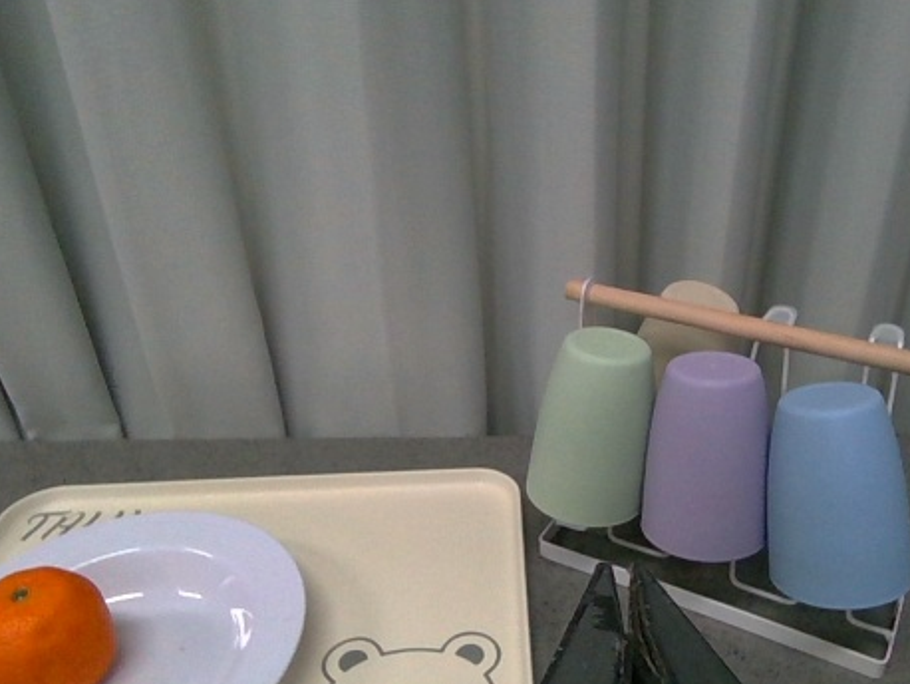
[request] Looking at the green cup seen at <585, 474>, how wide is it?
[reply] That'd be about 6.5 centimetres.
